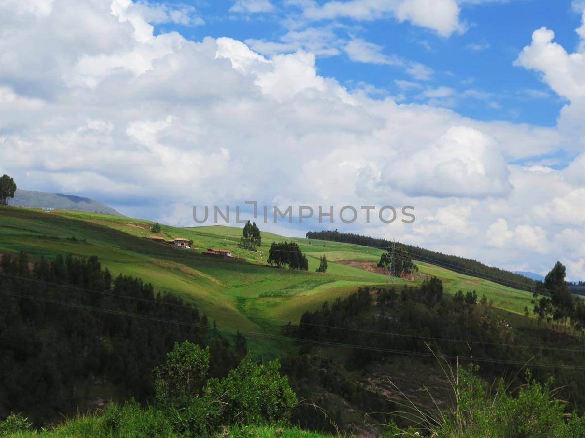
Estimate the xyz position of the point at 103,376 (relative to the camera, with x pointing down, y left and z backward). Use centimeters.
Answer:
(1286, 1537, -4755)

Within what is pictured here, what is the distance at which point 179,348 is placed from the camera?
38.0ft

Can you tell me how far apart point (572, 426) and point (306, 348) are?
6447 cm

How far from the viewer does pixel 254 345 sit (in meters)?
70.6

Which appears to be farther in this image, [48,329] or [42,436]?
[48,329]

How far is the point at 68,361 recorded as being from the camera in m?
46.4

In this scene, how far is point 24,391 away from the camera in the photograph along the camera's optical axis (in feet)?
133

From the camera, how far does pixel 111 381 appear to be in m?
47.4

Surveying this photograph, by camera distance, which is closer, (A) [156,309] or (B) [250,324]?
(A) [156,309]

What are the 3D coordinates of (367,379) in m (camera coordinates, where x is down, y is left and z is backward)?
(18.88, -8.79, -68.02)

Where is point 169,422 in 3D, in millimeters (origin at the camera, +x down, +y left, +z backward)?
(3441, 2069, -9874)

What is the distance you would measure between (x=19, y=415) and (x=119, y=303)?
53.9 metres

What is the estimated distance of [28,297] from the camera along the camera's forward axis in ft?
175

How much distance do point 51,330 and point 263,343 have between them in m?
28.7

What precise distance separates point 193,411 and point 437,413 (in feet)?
15.2

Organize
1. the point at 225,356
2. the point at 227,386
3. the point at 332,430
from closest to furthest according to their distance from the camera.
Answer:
the point at 227,386 → the point at 332,430 → the point at 225,356

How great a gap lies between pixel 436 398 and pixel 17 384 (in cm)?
4272

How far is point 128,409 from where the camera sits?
10.1m

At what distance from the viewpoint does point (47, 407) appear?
41.1m

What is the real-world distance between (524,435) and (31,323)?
156ft

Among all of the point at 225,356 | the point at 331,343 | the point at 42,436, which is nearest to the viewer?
the point at 42,436

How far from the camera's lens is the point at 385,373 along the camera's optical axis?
68.6 meters

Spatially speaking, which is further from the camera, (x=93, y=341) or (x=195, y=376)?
(x=93, y=341)
